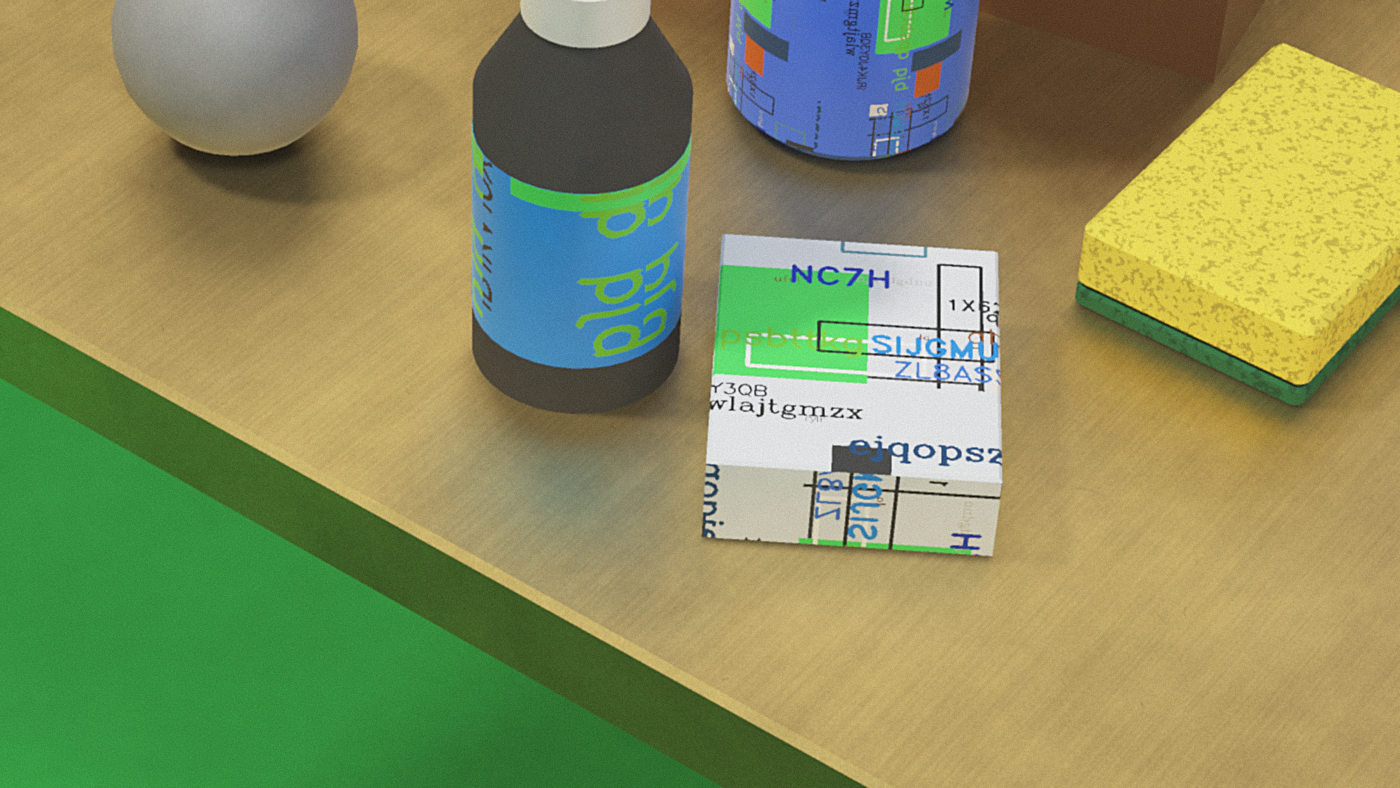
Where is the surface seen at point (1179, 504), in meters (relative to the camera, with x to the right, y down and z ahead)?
(0.116, 0.027, 0.873)

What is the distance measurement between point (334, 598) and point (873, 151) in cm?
86.1

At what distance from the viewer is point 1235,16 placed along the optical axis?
99.9cm

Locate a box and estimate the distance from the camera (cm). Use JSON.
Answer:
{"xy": [855, 396], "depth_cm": 85.9}

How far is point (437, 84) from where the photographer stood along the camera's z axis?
0.98m

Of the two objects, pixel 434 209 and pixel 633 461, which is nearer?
pixel 633 461

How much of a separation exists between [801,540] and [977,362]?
0.06 metres

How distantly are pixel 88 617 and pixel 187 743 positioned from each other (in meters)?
0.10

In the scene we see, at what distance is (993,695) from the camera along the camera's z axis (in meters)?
0.82

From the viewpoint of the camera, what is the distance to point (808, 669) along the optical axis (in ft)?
2.71

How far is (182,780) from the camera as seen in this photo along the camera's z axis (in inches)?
66.18

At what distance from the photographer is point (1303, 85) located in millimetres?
958

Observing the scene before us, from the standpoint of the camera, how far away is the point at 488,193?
856 mm

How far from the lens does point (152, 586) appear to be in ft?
5.82

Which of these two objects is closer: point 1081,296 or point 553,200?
point 553,200

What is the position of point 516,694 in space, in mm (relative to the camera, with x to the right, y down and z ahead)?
(-88, 144, 1731)

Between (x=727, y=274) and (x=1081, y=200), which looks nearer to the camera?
(x=727, y=274)

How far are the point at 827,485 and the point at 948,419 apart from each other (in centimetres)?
3.5
